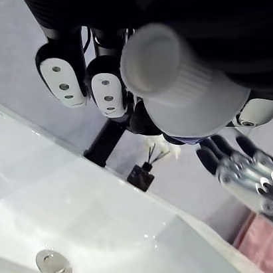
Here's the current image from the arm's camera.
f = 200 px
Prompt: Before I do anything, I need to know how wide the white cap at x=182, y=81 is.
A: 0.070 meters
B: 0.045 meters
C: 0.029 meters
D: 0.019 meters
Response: B

